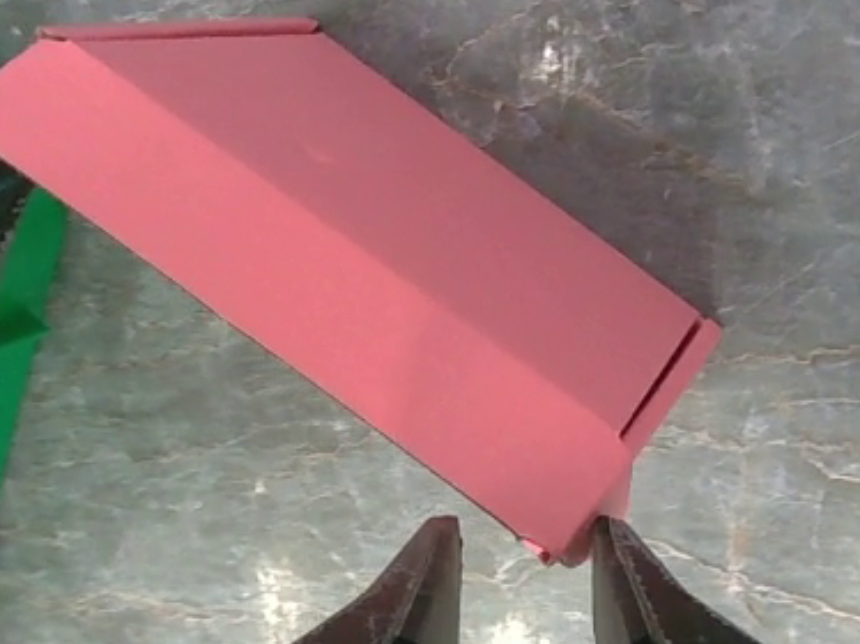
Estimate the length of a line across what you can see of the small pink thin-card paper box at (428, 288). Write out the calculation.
Real span ≈ 12.3 cm
Edge pixels: (69, 28), (642, 444)
Span in the image = sqrt((642 - 69)^2 + (444 - 28)^2) = 708 px
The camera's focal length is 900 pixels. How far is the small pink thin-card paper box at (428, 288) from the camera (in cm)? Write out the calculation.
Distance from the camera = focal length * real span / span in the image = 900 * 12.3 / 708 = 15.6 cm
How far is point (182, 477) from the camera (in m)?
0.298
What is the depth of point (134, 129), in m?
0.148
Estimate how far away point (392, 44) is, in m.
0.217
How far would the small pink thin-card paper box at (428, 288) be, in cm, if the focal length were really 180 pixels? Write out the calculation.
Distance from the camera = focal length * real span / span in the image = 180 * 12.3 / 708 = 3.1 cm
